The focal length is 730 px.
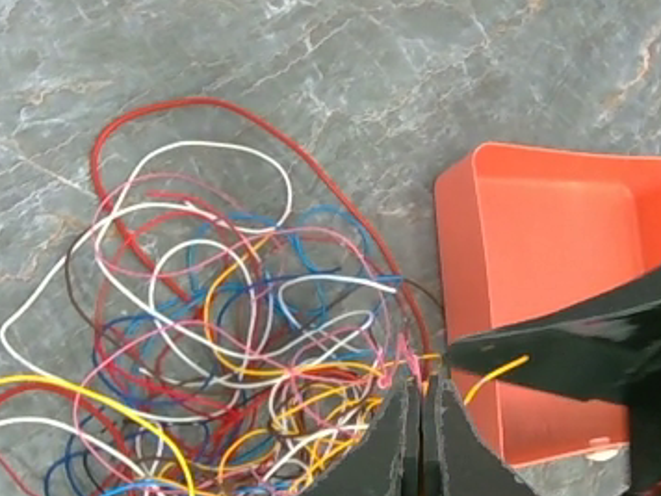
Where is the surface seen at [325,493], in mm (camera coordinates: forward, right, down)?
(86, -1, 29)

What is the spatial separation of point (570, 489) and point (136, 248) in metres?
0.329

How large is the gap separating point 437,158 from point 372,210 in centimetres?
6.4

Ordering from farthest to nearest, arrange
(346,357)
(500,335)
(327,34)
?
1. (327,34)
2. (346,357)
3. (500,335)

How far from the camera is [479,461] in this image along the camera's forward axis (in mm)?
93

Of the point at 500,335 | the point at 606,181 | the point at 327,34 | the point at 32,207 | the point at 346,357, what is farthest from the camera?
the point at 606,181

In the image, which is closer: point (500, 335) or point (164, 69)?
point (500, 335)

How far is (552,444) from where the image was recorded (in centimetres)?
48.2

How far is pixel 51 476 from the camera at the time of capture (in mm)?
390

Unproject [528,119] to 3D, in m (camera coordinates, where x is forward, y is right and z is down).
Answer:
(0.538, 0.148, -0.096)

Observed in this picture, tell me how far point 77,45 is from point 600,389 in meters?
0.345

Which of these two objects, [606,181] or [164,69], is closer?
[164,69]

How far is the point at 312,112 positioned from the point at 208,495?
0.243 meters

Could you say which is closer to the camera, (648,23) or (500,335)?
(500,335)

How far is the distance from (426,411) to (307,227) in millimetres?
344

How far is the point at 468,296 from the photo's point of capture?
0.448 m

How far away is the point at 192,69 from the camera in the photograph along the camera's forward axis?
0.462m

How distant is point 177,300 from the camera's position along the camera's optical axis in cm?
42.8

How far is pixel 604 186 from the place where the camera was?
543 millimetres

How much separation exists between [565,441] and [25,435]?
336 mm

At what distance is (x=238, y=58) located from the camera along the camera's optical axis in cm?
47.3

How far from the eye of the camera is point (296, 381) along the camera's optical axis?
436 millimetres

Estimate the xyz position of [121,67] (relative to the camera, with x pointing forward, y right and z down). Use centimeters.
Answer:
(44.8, -11.8, -10.3)
